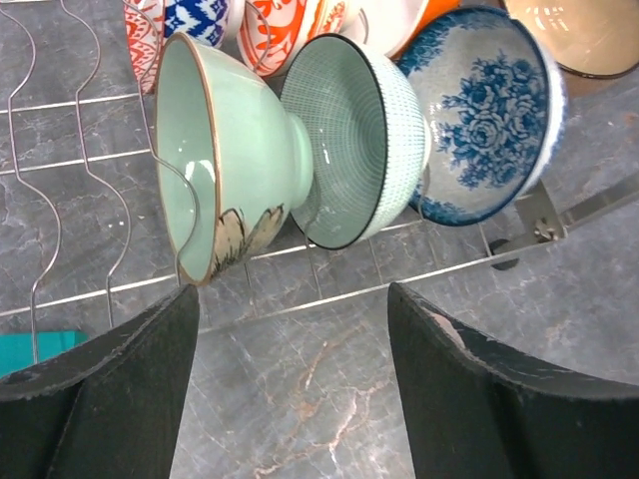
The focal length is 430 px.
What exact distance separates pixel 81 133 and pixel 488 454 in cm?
32.0

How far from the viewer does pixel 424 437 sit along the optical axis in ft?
0.351

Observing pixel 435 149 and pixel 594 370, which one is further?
pixel 594 370

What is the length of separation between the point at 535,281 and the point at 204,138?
0.861 feet

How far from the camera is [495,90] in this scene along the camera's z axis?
0.850 feet

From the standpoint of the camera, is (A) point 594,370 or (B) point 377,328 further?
(A) point 594,370

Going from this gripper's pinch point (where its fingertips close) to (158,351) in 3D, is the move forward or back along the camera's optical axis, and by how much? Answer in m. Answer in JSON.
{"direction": "back", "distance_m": 0.048}

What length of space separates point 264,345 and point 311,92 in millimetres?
160

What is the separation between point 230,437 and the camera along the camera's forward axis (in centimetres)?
25.9

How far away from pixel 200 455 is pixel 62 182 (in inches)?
7.97

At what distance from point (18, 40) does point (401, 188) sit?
1.037 feet

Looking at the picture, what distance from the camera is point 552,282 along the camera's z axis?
337 mm

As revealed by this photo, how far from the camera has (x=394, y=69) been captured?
8.16 inches

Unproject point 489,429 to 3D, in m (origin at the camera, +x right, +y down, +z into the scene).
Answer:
(0.028, 0.031, 0.071)

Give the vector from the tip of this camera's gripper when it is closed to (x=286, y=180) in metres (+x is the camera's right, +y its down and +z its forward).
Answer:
(-0.005, -0.045, 0.042)

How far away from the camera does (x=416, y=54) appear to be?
0.869 feet

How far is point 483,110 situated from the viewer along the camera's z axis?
0.882 feet

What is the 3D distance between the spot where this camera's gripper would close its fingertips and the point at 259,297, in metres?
0.145

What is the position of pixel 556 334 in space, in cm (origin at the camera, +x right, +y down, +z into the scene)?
(17.3, 7.0, 32.3)

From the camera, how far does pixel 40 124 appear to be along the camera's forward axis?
0.297 metres

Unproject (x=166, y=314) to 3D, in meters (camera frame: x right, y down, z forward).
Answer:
(-0.040, 0.020, 0.110)

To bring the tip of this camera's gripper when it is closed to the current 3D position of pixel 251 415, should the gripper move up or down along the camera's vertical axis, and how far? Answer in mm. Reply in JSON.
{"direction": "down", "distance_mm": 91}

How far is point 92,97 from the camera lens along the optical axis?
12.24 inches

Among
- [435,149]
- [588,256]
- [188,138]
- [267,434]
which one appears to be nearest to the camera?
[188,138]

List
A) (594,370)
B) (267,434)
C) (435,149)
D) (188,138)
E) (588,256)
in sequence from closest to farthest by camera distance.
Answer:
(188,138), (267,434), (435,149), (594,370), (588,256)

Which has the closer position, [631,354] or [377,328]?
[377,328]

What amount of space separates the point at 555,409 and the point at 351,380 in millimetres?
242
